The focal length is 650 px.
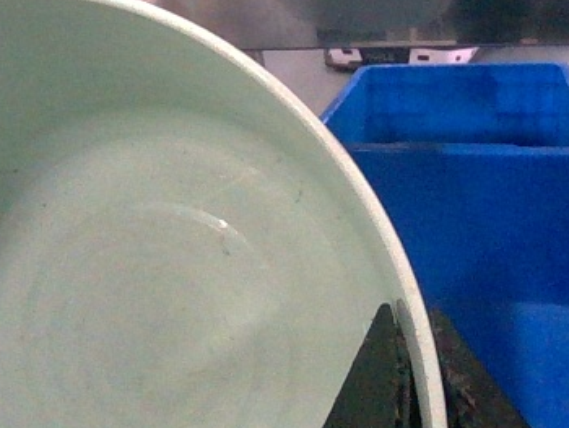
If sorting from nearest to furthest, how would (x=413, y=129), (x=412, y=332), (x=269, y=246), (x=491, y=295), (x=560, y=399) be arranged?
(x=412, y=332) → (x=269, y=246) → (x=560, y=399) → (x=491, y=295) → (x=413, y=129)

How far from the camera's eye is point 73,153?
0.418 ft

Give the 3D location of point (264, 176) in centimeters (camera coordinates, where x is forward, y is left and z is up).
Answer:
(11.4, 0.3, 0.6)

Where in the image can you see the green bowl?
(96, 295)

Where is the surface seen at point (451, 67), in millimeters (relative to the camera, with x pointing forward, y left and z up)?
(971, -252, 222)

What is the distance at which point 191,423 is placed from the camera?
0.128 meters

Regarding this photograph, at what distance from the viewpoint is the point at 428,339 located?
78 millimetres

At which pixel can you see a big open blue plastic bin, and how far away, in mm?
(550, 313), 643 mm

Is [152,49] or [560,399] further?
[560,399]

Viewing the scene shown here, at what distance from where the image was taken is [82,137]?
12.5 centimetres

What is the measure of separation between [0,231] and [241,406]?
59 mm

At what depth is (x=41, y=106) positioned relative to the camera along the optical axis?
118 mm

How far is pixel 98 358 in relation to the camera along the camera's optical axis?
13.3cm

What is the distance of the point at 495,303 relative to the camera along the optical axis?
26.42 inches

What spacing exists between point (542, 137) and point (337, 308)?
94.5 centimetres

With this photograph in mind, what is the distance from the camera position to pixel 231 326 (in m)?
0.125

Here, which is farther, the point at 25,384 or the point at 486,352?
the point at 486,352

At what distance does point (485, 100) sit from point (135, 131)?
3.040 feet

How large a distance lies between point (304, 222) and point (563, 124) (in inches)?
34.26
